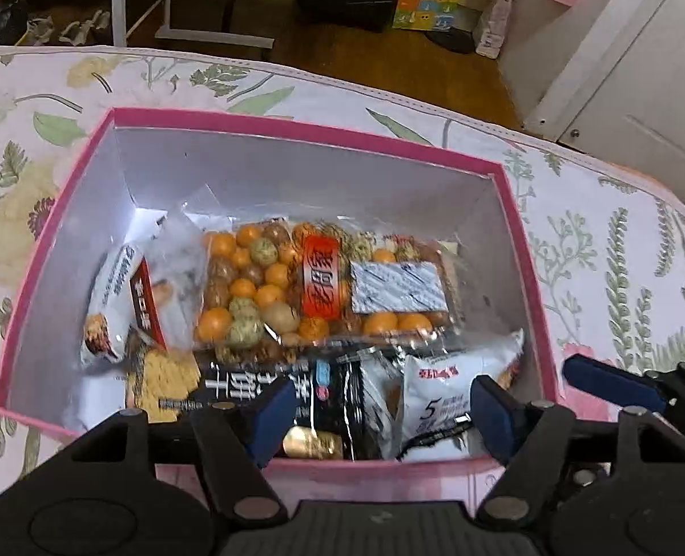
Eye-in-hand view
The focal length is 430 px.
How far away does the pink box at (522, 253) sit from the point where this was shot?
0.255 metres
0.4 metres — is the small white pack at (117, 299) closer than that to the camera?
yes
